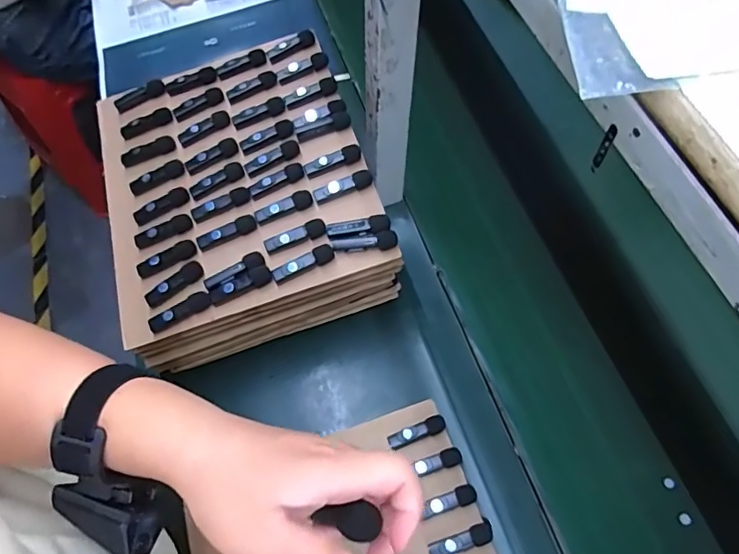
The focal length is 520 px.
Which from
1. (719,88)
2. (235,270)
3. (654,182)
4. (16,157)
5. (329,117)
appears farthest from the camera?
(16,157)

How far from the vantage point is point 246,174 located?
0.57m

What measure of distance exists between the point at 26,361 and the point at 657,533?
62.4 centimetres

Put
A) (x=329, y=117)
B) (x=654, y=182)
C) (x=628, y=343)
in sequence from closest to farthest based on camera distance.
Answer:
(x=654, y=182) → (x=329, y=117) → (x=628, y=343)

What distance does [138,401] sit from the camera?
0.29 m

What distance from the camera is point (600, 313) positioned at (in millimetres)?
750

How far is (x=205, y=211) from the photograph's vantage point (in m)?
0.56

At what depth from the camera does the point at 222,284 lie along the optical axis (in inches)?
20.34

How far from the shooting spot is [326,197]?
1.802 feet

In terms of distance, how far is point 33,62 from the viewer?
115.7 centimetres

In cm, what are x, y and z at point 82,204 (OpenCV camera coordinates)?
(-86.9, -22.0, 151.6)

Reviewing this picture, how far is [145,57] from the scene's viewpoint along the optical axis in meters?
0.91

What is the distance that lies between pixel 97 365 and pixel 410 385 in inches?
16.26

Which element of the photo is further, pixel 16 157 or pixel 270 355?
pixel 16 157

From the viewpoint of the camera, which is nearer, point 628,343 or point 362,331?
point 362,331

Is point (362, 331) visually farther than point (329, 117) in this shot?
Yes

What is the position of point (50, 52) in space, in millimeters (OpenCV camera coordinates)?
(-742, -522, 1151)

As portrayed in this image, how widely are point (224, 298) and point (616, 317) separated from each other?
543 mm

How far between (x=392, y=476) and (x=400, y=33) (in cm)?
38.5

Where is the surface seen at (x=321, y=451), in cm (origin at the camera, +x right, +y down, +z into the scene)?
(-2.5, 8.9, 26.4)

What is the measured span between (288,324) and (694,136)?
47.3 centimetres

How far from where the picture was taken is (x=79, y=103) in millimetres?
1291

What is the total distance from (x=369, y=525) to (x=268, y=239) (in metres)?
0.33
